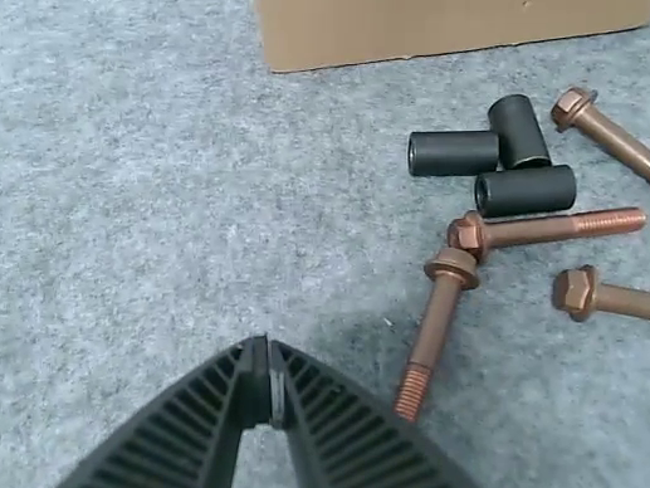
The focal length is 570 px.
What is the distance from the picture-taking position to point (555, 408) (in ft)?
0.650

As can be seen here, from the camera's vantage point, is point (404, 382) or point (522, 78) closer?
point (404, 382)

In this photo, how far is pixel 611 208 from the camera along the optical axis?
23.6 cm

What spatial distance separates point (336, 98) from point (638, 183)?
134 millimetres

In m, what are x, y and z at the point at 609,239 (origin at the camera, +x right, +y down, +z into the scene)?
(0.112, -0.002, 0.229)

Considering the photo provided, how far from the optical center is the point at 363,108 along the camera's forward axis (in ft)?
0.875

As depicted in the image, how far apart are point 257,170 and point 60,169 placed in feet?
0.296

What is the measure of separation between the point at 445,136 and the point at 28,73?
212 millimetres

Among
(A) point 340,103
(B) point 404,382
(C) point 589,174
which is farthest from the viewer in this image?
(A) point 340,103

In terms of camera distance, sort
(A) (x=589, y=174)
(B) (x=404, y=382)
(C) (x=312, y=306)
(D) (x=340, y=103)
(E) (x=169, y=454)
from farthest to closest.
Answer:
1. (D) (x=340, y=103)
2. (A) (x=589, y=174)
3. (C) (x=312, y=306)
4. (B) (x=404, y=382)
5. (E) (x=169, y=454)

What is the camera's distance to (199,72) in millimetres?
282

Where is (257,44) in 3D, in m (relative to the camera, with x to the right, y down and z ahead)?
(-0.035, -0.101, 0.291)

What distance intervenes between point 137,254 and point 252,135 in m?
0.076

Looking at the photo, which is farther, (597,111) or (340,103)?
(340,103)

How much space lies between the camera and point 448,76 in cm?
27.4

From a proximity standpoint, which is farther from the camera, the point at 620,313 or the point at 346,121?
the point at 346,121

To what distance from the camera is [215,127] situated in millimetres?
264

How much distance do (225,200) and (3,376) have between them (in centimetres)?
11.0

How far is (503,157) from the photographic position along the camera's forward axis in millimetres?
237

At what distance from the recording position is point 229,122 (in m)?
0.266

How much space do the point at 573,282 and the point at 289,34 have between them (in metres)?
0.158

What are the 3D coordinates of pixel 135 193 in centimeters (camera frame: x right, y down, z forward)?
(-8.4, -2.2, 24.8)

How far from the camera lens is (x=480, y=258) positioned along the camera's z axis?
21.7cm
